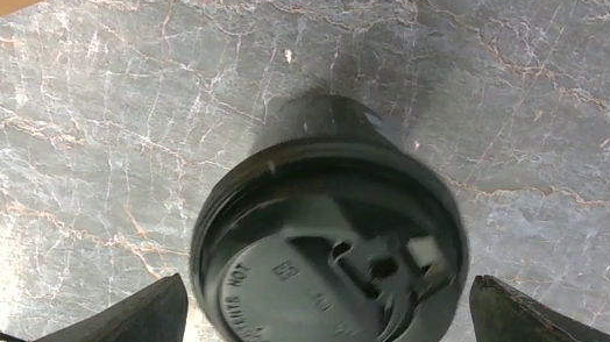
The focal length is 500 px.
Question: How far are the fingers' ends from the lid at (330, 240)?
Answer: 1.5 centimeters

